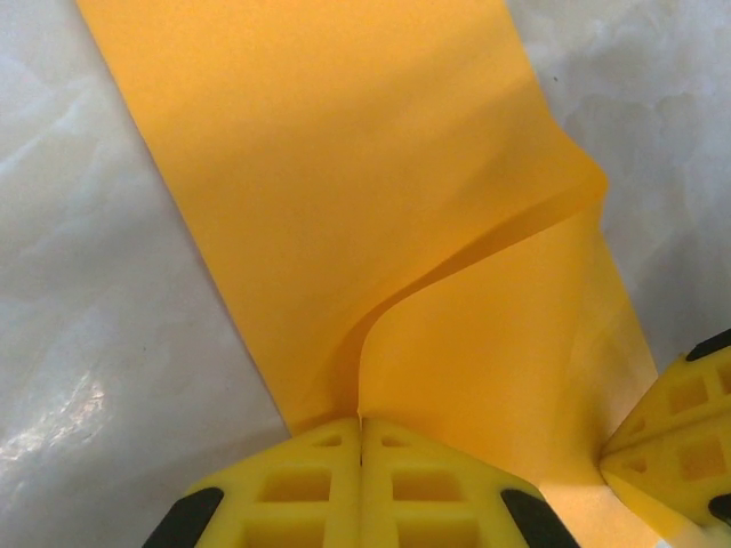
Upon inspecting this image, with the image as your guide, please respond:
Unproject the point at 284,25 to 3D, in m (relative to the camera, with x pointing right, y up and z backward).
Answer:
(-0.016, 0.054, -0.096)

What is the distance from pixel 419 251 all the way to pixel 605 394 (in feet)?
0.226

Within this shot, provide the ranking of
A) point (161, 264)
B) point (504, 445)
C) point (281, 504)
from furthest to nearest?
point (504, 445) → point (161, 264) → point (281, 504)

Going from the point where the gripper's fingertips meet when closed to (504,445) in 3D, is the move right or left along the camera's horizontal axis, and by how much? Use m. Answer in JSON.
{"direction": "right", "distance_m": 0.035}

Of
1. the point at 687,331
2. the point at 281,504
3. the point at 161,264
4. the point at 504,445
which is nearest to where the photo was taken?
the point at 281,504

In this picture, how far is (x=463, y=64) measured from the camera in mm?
110

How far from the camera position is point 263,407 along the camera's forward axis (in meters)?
0.090

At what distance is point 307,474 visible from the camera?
0.072 metres

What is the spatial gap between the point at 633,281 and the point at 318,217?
95 mm

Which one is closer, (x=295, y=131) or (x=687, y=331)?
(x=295, y=131)

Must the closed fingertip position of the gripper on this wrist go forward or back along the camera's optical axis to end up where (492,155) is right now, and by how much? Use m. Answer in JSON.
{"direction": "forward", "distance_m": 0.018}

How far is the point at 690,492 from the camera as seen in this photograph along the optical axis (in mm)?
91

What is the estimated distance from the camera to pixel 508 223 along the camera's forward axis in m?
0.112

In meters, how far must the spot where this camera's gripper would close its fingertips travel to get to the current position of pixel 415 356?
0.022

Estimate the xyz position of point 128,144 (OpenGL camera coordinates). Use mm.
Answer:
(-43, 25, -84)

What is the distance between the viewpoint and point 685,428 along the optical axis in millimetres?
101

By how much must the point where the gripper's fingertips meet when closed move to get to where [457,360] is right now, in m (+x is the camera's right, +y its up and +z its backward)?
(0.022, 0.015, -0.010)

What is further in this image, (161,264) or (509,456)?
(509,456)

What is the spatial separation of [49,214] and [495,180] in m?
0.095

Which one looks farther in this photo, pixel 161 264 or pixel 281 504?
pixel 161 264

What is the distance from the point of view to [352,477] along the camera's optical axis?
68 mm

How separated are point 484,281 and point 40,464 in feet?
0.314

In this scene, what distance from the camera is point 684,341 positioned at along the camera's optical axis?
135 mm

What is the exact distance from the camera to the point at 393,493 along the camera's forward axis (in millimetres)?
70

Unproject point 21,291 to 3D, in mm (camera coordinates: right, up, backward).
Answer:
(-58, -2, -76)

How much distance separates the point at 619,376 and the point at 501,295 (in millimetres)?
48

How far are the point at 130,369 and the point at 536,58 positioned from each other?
0.407ft
